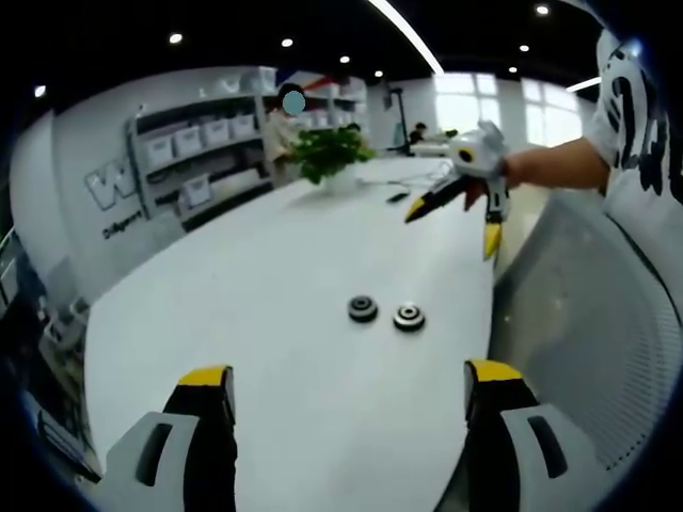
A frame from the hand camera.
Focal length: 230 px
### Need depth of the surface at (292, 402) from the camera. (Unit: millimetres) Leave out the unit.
220

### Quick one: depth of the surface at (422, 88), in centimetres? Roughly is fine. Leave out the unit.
377

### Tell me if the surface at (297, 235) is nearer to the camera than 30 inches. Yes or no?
yes

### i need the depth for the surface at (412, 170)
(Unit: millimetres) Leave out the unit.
1246

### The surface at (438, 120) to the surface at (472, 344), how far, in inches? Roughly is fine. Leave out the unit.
206

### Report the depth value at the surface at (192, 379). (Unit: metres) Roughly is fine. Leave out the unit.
0.07

